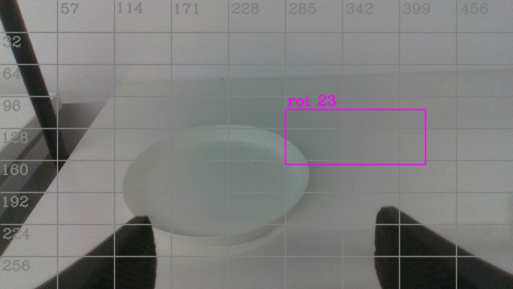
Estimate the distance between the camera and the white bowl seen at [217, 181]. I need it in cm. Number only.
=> 37.9
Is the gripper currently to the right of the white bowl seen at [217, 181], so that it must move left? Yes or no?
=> yes
